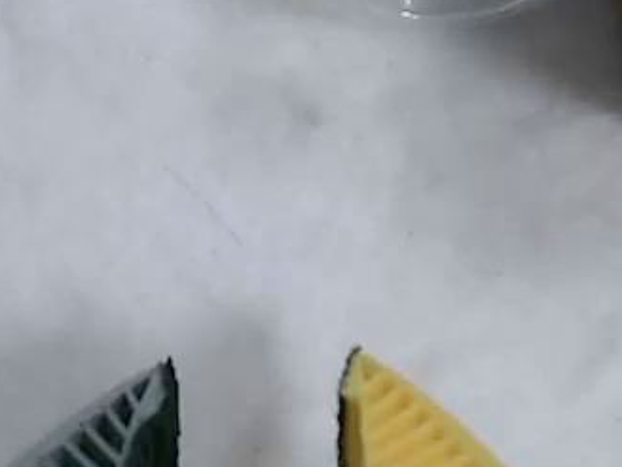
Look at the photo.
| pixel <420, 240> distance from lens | 20 centimetres |
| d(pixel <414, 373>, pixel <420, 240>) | 3 centimetres |
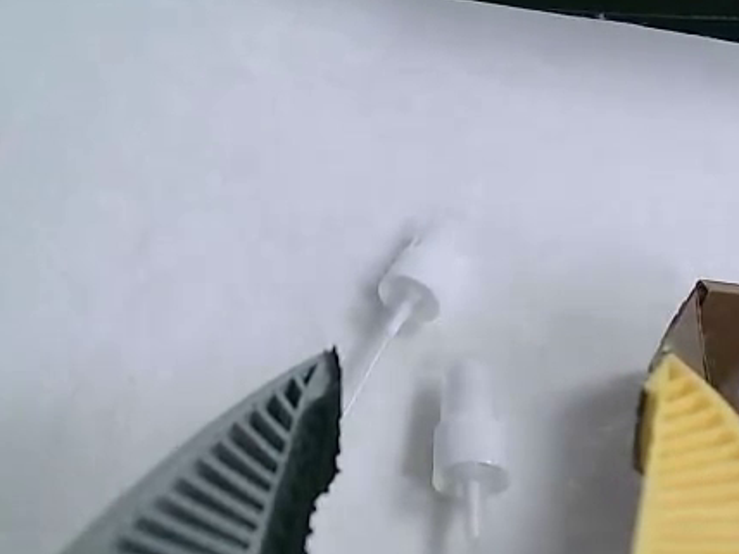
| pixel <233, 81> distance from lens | 32 centimetres |
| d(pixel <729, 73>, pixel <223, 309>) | 25 centimetres |
